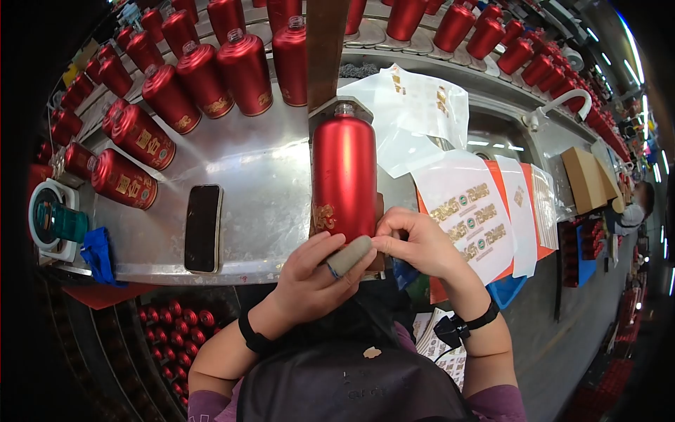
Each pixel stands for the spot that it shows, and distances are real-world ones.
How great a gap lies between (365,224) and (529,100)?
0.889m

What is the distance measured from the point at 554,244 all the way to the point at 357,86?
707 millimetres

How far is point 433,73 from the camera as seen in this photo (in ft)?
1.543

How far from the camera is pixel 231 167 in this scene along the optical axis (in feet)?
1.138

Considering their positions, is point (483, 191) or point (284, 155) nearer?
point (284, 155)

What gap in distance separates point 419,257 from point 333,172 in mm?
144

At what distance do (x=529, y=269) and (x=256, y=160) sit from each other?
26.30 inches

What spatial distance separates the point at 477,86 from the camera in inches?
20.02

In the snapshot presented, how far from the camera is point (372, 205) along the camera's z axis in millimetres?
274

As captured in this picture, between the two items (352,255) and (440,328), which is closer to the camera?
(352,255)

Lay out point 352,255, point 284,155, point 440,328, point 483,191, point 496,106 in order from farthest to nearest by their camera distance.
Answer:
point 496,106 → point 483,191 → point 284,155 → point 440,328 → point 352,255

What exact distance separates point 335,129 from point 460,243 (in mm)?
306

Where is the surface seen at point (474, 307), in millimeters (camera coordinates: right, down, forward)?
(168, 132, 248)

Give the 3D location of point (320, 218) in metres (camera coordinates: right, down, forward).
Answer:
(-0.041, 0.006, 0.257)

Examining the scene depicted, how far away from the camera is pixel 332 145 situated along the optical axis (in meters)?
0.254

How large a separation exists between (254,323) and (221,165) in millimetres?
285

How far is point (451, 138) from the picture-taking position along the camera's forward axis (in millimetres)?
449

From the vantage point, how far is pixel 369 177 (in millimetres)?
272

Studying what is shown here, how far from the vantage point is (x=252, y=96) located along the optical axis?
32.3 centimetres

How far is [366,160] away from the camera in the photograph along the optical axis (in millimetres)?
267

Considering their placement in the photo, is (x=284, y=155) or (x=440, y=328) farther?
(x=284, y=155)

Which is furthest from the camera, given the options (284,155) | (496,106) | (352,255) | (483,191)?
(496,106)

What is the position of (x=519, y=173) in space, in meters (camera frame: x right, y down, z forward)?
(0.444, -0.108, 0.454)
